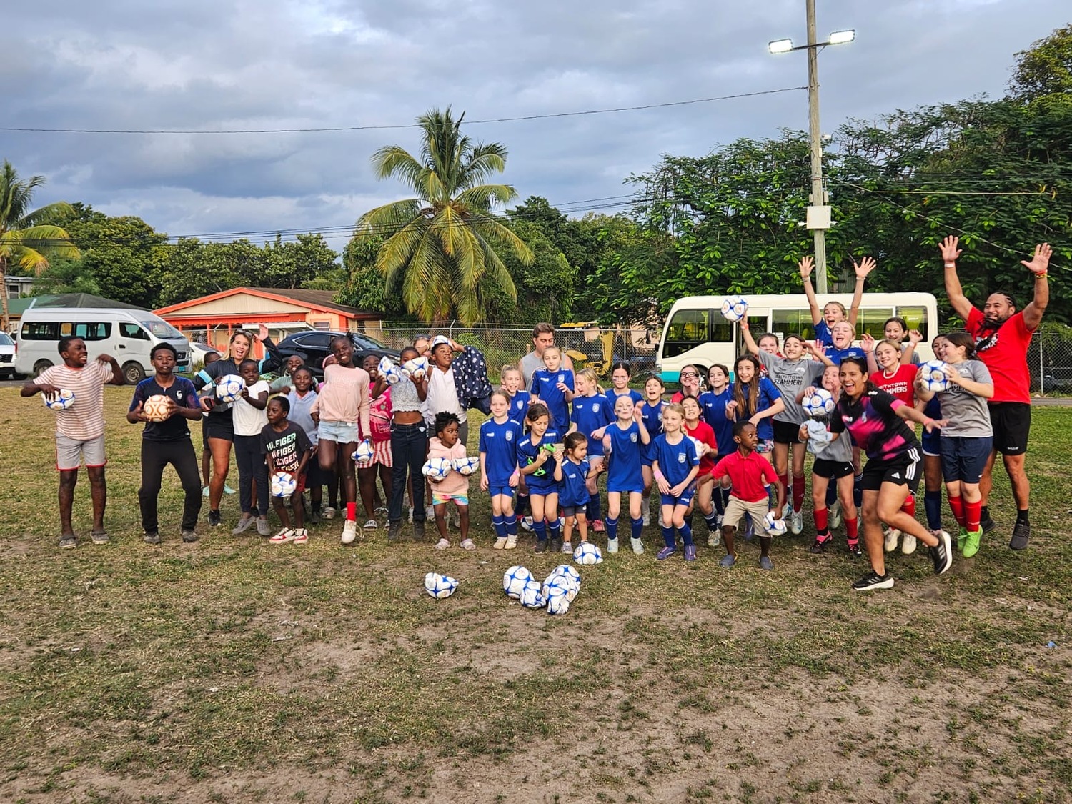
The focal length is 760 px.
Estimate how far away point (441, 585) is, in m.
5.414
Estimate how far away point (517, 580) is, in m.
5.449
